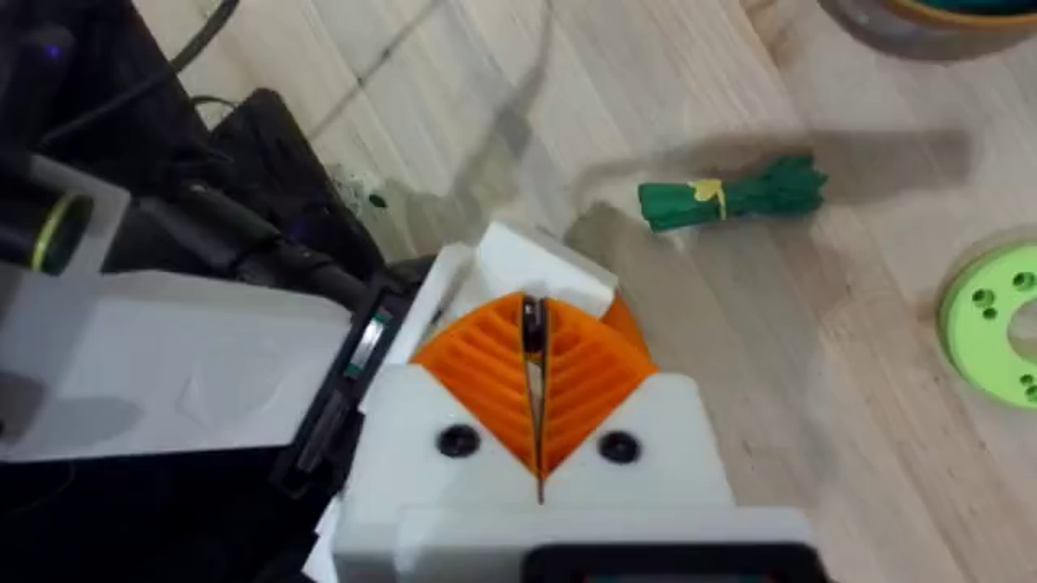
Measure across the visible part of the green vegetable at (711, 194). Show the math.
Actual size ≈ 9.9 cm
Edges: (638, 204), (826, 180)
Apparent size = √((826 - 638)² + (204 - 180)²) = 190 px
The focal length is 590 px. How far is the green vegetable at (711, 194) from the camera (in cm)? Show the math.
Distance = focal length · actual size / apparent size = 590 · 9.9 / 190 = 30.7 cm
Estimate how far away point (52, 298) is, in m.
0.15
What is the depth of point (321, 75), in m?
0.41
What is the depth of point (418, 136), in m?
0.40
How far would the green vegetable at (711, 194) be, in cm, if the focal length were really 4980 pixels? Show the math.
Distance = focal length · actual size / apparent size = 4980 · 9.9 / 190 = 259.5 cm
